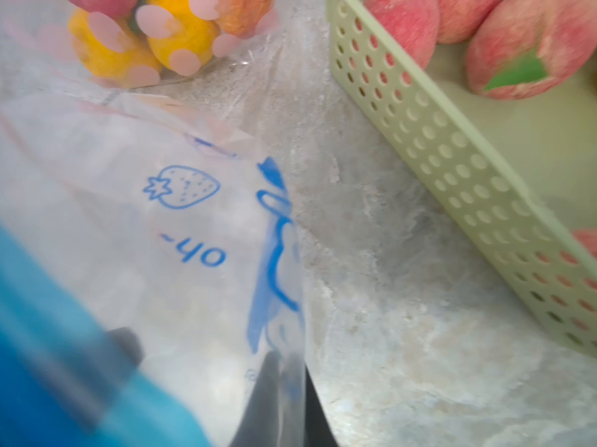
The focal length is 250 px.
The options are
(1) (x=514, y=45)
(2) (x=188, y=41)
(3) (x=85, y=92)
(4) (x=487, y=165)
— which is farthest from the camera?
(3) (x=85, y=92)

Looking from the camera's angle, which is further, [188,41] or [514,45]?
[188,41]

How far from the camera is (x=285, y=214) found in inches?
8.52

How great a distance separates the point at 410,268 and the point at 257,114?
0.18 m

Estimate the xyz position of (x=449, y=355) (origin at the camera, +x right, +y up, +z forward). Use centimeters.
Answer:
(11.3, -9.3, 19.5)

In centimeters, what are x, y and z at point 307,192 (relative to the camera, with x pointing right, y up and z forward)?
(0.7, 2.5, 21.9)

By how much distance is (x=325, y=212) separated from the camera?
0.707 ft

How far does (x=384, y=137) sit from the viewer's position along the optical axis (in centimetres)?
22.2

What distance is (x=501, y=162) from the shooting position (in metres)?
0.13

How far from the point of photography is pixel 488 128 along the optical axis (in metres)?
0.21

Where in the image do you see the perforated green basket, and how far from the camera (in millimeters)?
(448, 163), 166 millimeters

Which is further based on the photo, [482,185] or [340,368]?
[340,368]

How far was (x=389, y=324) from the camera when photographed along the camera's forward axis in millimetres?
200

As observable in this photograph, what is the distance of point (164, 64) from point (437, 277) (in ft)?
0.92

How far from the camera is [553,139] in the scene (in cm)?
20.9

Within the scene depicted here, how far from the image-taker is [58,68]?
0.837 ft

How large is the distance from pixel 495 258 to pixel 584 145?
4.53 inches

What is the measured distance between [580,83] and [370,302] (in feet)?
0.77
